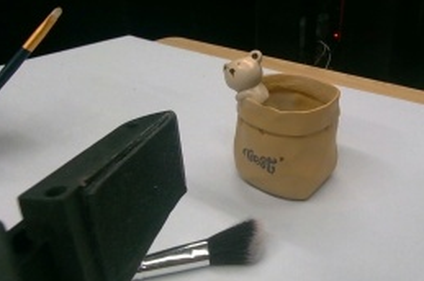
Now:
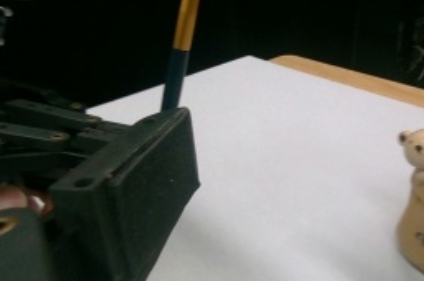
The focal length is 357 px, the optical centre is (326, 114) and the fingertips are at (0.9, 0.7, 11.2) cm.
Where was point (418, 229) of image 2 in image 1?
[243, 146]
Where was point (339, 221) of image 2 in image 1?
[190, 158]
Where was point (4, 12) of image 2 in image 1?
out of view
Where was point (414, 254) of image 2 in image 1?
[245, 170]
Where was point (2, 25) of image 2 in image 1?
out of view
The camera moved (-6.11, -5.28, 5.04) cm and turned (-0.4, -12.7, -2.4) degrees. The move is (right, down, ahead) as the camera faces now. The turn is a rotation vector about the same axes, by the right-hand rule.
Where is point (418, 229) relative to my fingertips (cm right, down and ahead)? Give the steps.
Same point in image 1: (243, 146)
Lens distortion: small
Without the rotation = (243, 146) rotated by (0.4, 12.7, 2.4) degrees = (322, 141)
Disparity in x = 322 - 418 = -96 px
Pixels from centre = 322 - 326 = -4 px
Depth = (focal length · move right - pixels from centre · move ahead) / disparity = (357 · (-6.11) - (-4) · 5.04) / (-96) = (-2181.27 - (-20.16)) / (-96) = -2161.11 / (-96) = 22.5 cm
Right of the camera = (x - centre x) · depth / focal length = (418 - 326) · 22.5 / 357 = 5.8 cm
Down from the camera = (y - centre y) · depth / focal length = (229 - 114) · 22.5 / 357 = 7.2 cm
From the fingertips = (right, down, depth) - fingertips = (5.8, 7.2, 22.5) - (0.9, 0.7, 11.2) = (4.9, 6.5, 11.3) cm
Is that point where the fingertips would close? no
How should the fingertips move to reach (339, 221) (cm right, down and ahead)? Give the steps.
Same point in image 1: (190, 158)
Lens distortion: small
Without the rotation = (190, 158) rotated by (0.4, 12.7, 2.4) degrees = (273, 149)
Disparity in y = 149 - 221 = -72 px
Pixels from centre = 149 - 114 = 35 px
Depth = (focal length · move down - pixels from centre · move ahead) / disparity = (357 · (-5.28) - 35 · 5.04) / (-72) = (-1884.96 - 176.4) / (-72) = -2061.36 / (-72) = 28.6 cm
Right of the camera = (x - centre x) · depth / focal length = (339 - 326) · 28.6 / 357 = 1.0 cm
Down from the camera = (y - centre y) · depth / focal length = (221 - 114) · 28.6 / 357 = 8.6 cm
From the fingertips = (right, down, depth) - fingertips = (1.0, 8.6, 28.6) - (0.9, 0.7, 11.2) = (0.1, 7.9, 17.4) cm
Is that point where the fingertips would close? no
